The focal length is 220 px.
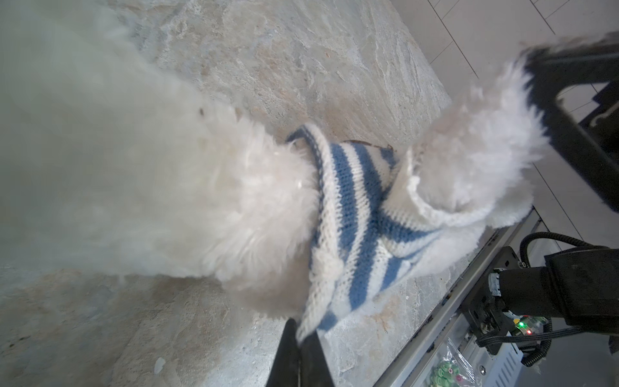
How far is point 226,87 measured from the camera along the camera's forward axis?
0.876 feet

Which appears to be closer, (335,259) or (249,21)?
(335,259)

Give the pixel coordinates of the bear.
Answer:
(168,201)

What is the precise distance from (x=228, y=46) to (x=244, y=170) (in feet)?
0.944

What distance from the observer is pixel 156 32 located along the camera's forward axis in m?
0.251

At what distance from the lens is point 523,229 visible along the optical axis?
0.469 meters

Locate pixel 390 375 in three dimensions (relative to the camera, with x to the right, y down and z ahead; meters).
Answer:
(0.101, 0.174, 0.237)

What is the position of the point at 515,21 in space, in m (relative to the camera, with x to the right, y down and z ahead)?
(0.459, -0.366, 0.460)

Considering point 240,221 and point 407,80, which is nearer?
point 240,221

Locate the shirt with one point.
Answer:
(355, 207)

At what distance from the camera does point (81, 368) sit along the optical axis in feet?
0.477

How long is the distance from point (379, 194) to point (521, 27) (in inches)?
26.04

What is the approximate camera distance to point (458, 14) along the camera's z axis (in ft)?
1.717

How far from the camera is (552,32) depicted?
1.403 ft

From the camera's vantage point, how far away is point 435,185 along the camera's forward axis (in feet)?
0.292

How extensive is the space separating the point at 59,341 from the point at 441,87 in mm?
736

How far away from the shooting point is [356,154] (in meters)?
0.099

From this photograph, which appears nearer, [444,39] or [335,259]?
[335,259]

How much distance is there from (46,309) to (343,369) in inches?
9.68
